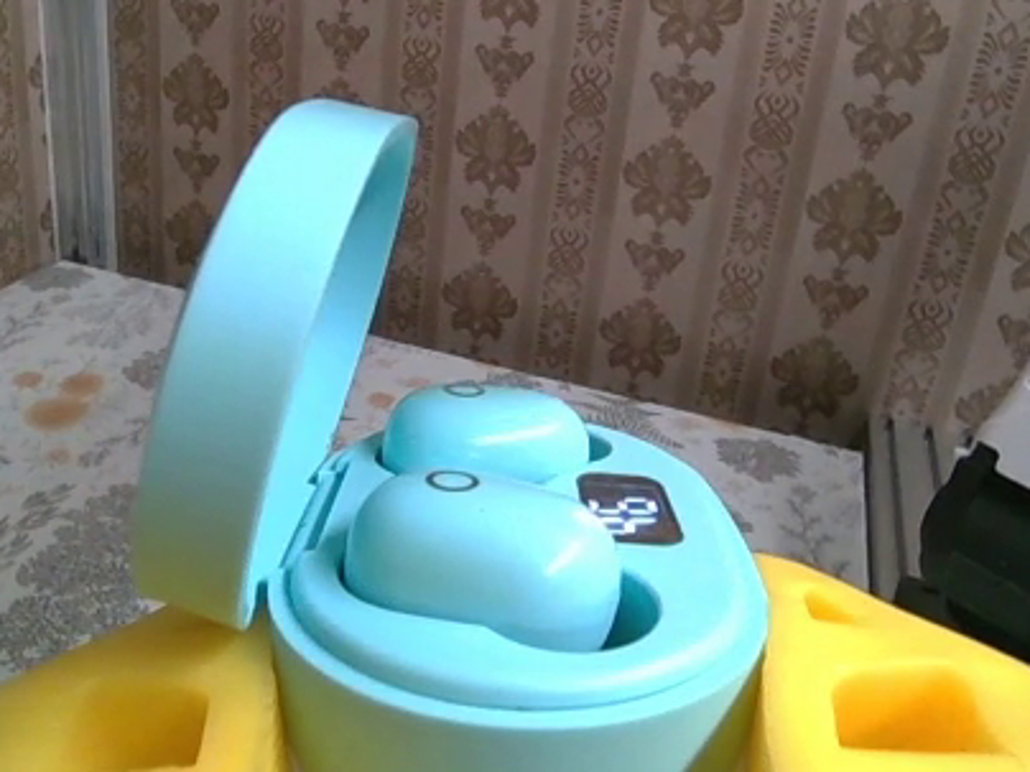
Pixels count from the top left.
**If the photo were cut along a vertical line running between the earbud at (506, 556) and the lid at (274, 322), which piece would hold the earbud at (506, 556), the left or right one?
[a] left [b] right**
b

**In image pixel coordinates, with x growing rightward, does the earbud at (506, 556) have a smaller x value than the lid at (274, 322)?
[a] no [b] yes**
a

